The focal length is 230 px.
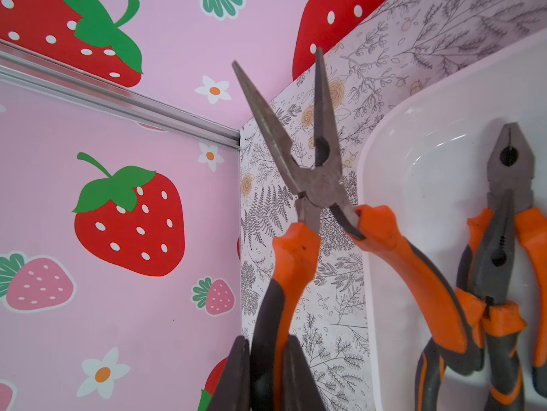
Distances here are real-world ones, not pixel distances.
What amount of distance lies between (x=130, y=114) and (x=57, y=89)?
9.6cm

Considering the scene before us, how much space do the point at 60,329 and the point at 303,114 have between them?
0.463m

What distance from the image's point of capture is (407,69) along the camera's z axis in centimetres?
21.9

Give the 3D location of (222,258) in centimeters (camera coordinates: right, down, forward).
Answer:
(-11.3, 11.0, 50.1)

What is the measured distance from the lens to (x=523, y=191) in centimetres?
14.6

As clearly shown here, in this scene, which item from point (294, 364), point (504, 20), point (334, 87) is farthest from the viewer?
point (334, 87)

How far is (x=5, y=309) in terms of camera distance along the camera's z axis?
30.5cm

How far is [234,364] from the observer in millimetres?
74

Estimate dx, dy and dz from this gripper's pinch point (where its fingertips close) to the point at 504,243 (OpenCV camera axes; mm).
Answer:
(146, -31, 50)

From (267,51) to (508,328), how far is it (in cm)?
37.7

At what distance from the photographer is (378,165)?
0.190 m

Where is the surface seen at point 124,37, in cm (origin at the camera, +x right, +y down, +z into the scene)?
(-20.2, -21.3, 31.9)

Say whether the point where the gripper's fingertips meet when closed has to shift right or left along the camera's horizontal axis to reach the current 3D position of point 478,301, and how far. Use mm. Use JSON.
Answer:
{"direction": "right", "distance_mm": 129}

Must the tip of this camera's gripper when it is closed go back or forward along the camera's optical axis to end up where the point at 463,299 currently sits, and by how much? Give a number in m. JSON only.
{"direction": "forward", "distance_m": 0.052}

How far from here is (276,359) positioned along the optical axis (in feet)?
0.244

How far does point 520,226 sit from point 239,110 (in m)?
0.418

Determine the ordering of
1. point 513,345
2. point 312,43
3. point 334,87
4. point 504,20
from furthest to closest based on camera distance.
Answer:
1. point 312,43
2. point 334,87
3. point 504,20
4. point 513,345

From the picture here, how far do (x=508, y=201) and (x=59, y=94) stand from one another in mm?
547

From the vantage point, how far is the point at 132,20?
299 mm

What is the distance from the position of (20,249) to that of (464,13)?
570 millimetres

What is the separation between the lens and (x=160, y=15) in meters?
0.297

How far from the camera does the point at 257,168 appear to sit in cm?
41.6

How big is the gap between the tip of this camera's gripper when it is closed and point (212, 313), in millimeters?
431

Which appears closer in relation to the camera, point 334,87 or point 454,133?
point 454,133

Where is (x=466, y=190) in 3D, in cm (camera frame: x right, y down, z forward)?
(14.8, -1.1, 17.6)

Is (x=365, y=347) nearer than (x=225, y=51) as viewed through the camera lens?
Yes
